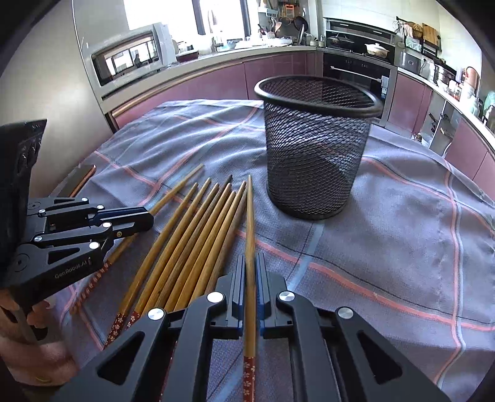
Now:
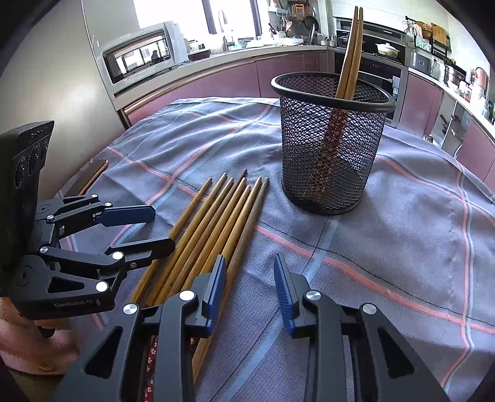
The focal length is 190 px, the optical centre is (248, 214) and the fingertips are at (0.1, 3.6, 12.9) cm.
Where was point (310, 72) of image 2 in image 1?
[296, 76]
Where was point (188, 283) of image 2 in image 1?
[176, 291]
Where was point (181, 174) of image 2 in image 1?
[167, 180]
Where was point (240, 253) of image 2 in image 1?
[223, 258]
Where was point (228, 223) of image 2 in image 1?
[213, 229]
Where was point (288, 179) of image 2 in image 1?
[273, 185]
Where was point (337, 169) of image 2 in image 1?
[323, 173]
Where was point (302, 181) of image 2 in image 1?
[286, 187]
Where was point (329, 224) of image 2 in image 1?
[314, 228]
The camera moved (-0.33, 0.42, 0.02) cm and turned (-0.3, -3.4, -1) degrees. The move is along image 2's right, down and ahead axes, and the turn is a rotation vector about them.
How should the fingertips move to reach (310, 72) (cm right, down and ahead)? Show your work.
Match in image 1: (296, 76)
Lens distortion: too large to triangulate
Depth ≈ 12.4 cm
Right of the camera ≈ 5.3 cm
Down from the camera ≈ -12.2 cm
From the fingertips = (right, down, depth) - fingertips = (5.3, -12.2, 12.4) - (0.1, 3.6, 12.9) = (5.2, -15.8, -0.5) cm
Between the fingers? no
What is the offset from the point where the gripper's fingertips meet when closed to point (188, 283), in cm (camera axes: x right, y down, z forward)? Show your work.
Match in image 1: (176, 291)
Lens distortion: too large to triangulate
Depth ≈ 12.7 cm
Right of the camera ≈ -4.4 cm
Down from the camera ≈ 5.1 cm
From the fingertips = (right, down, depth) - fingertips = (-4.4, 5.1, 12.7) - (0.1, 3.6, 12.9) = (-4.5, 1.5, -0.2) cm
Between the fingers? maybe
